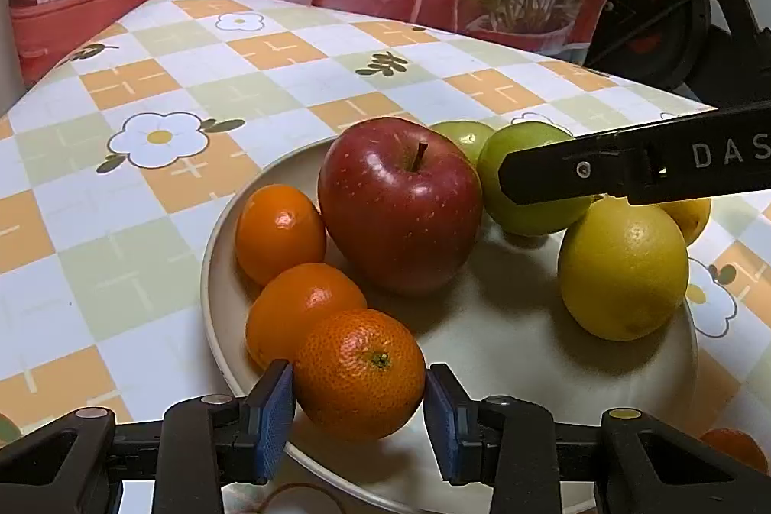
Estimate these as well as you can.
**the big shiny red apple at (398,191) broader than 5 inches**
no

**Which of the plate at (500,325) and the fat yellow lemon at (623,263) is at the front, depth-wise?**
It looks like the fat yellow lemon is nearer.

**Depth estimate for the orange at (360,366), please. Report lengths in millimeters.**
145 millimeters.

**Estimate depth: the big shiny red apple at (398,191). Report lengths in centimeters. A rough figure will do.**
Estimated at 20 centimeters.

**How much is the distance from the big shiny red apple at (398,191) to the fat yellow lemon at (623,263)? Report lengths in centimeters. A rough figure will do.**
It's about 9 centimeters.

